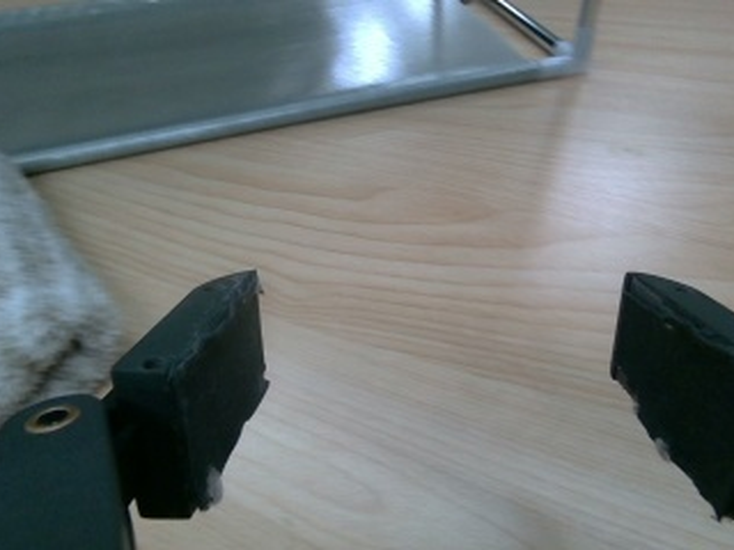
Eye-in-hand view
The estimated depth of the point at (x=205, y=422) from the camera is 7.3 centimeters.
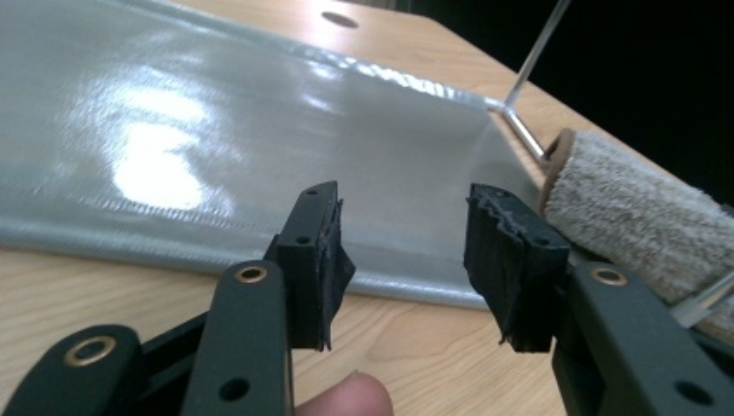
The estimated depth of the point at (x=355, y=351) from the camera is 14.6 centimeters.
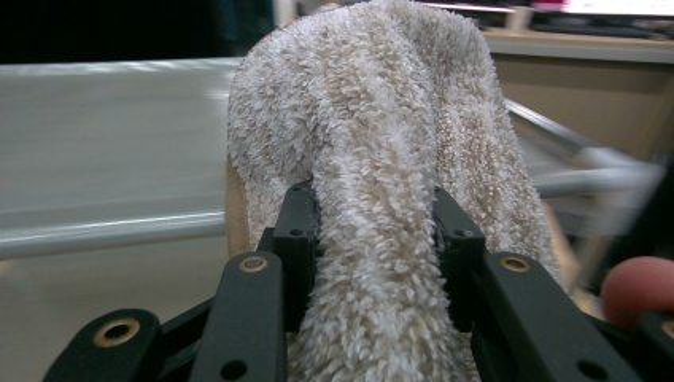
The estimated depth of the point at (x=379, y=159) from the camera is 8.5 centimeters.
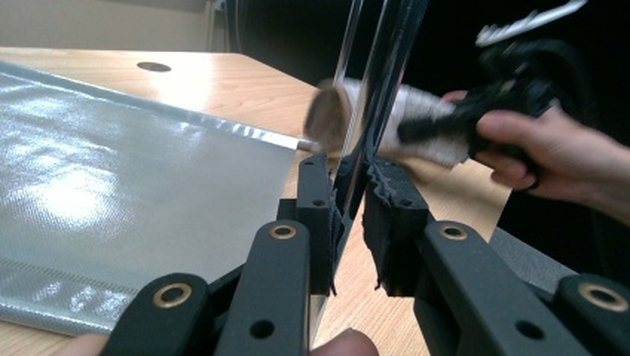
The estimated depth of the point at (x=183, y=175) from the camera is 27.8 centimeters.
